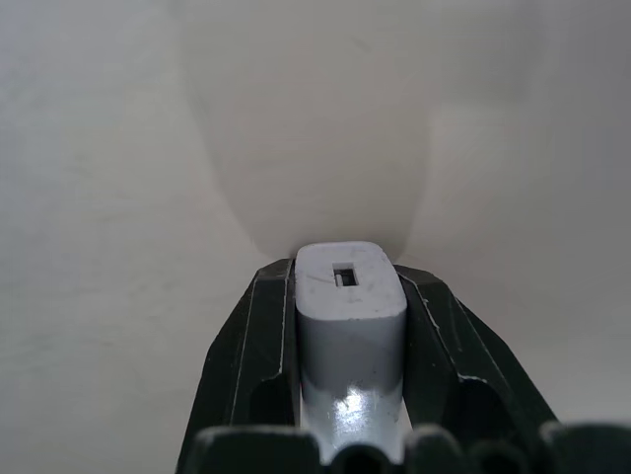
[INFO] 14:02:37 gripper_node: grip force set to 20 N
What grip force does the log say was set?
20 N
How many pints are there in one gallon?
Eight pints
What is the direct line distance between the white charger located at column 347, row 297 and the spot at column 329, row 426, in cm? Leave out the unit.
2.8
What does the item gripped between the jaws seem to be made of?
Glossy hard plastic
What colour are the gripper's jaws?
The gripper's jaws are black.
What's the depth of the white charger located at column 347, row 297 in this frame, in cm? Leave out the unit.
7.9
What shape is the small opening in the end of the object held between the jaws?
Rectangular
